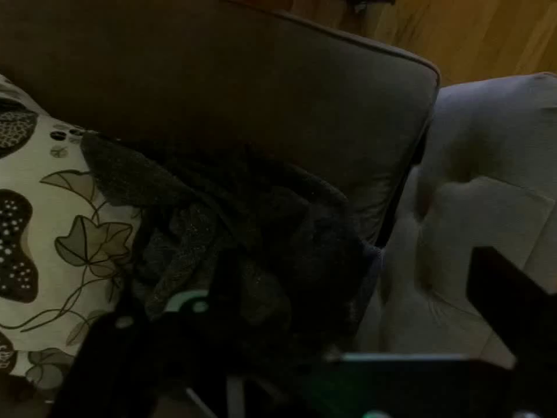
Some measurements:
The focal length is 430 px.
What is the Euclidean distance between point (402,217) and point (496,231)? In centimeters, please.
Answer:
22.2 centimeters
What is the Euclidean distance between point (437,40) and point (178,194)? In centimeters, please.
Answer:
98.3 centimeters
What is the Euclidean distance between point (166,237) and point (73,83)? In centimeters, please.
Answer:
34.1 centimeters
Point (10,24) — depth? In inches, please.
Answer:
27.4 inches
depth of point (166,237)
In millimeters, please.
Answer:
577 millimeters
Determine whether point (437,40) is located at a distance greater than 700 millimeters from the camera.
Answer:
Yes
